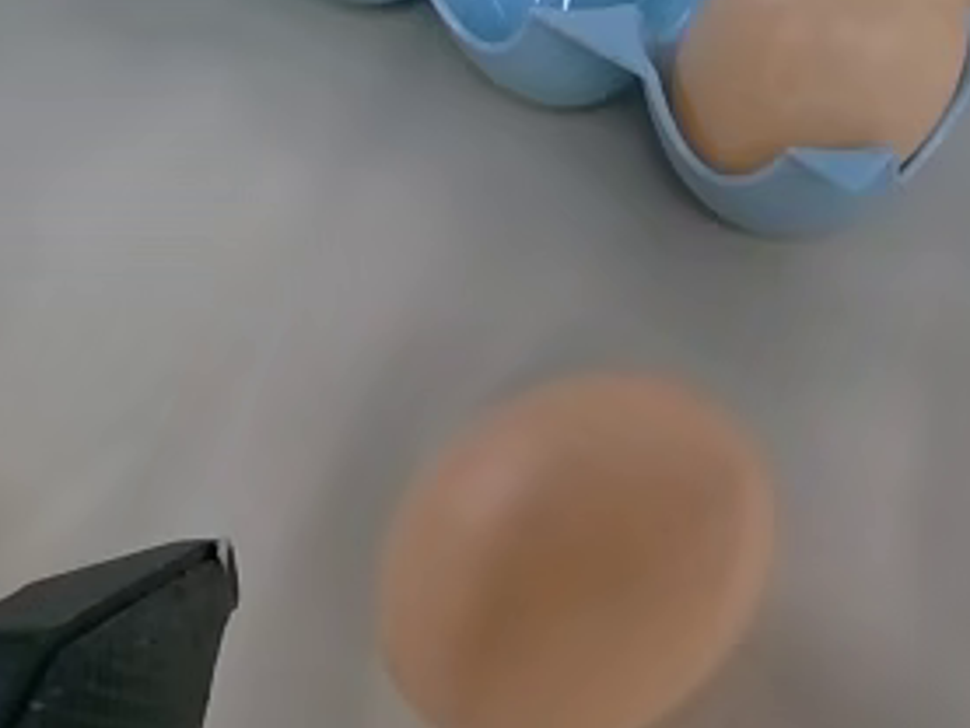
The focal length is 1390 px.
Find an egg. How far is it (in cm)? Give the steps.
Location: (579, 554)
Edges: (423, 717), (723, 418)
Size in pixels = √((723 − 423)² + (717 − 418)²) = 424 px
Real size ≈ 4.8 cm
Depth = focal length × real size / size in pixels = 1390 × 4.8 / 424 = 15.7 cm
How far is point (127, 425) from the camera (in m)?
0.194
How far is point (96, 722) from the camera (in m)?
0.077
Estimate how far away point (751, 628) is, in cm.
17.7
